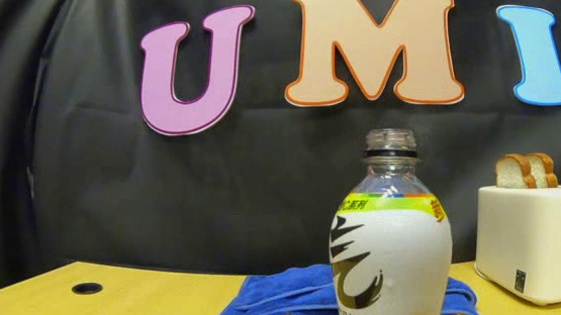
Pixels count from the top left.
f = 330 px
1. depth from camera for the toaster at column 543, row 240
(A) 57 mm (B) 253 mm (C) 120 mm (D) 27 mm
(B) 253 mm
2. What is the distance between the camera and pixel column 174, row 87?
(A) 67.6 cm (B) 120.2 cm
(A) 67.6 cm
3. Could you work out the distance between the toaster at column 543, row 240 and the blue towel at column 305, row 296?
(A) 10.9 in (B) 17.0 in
(A) 10.9 in
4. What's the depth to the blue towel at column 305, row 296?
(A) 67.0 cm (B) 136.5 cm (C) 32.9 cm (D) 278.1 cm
(C) 32.9 cm
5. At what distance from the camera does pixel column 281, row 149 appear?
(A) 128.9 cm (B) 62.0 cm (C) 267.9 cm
(B) 62.0 cm
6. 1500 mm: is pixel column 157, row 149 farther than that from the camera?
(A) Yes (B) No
(B) No
